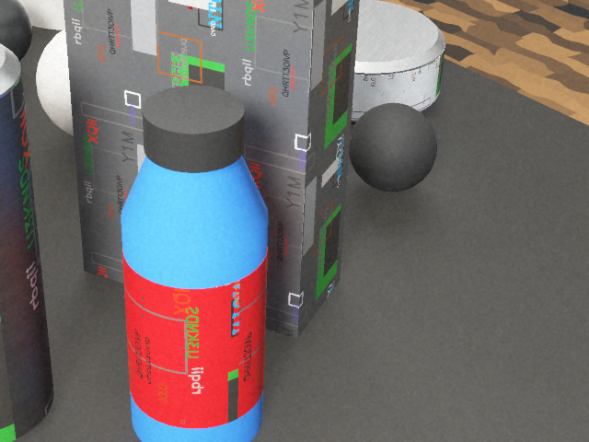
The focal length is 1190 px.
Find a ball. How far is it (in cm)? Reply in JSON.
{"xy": [392, 146], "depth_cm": 51.7}
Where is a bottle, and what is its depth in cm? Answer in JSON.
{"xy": [195, 273], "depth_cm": 35.4}
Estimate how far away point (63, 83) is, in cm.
53.7
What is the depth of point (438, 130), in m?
0.593
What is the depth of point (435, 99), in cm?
61.0
